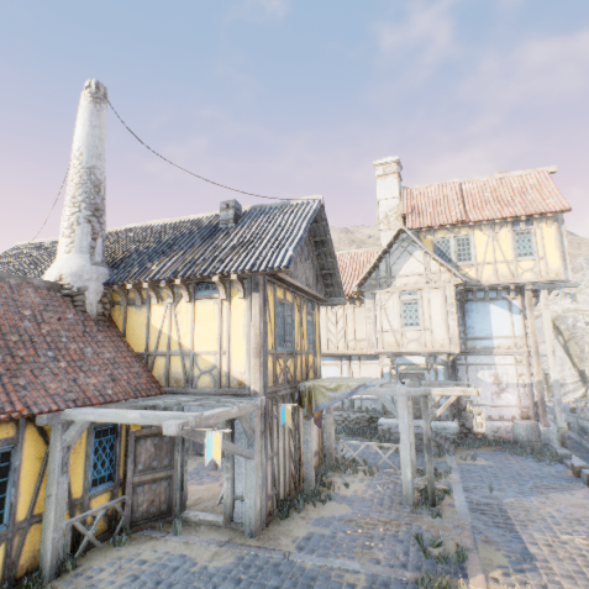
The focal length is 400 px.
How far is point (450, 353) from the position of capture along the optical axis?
18.9 metres

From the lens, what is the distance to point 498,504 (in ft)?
35.1

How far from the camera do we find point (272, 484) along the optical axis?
9.74 m

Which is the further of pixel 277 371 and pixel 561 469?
pixel 561 469

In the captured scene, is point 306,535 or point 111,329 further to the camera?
point 111,329

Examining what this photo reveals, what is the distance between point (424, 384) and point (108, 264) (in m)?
10.9

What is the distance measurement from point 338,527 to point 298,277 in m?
6.53

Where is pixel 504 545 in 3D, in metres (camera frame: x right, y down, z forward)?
(4.30, 5.13, 8.43)

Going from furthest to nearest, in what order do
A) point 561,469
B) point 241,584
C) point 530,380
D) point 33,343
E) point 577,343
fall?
point 577,343 → point 530,380 → point 561,469 → point 33,343 → point 241,584

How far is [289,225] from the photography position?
36.9ft

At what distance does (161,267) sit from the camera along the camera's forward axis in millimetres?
10605

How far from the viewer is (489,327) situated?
1855 cm

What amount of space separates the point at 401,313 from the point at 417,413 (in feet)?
14.9

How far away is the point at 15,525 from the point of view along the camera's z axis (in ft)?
21.9

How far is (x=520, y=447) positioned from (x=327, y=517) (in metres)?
10.7

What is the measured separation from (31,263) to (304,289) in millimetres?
9898

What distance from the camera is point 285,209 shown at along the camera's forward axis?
12715 millimetres

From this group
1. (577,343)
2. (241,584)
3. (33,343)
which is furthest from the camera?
(577,343)

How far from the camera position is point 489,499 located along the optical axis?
36.2ft

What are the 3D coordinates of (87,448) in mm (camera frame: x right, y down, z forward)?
(-4360, 3228, 8226)

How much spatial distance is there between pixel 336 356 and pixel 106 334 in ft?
44.8

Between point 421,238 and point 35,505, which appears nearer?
point 35,505

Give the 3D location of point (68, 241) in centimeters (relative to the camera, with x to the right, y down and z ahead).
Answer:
(-617, -146, 1052)
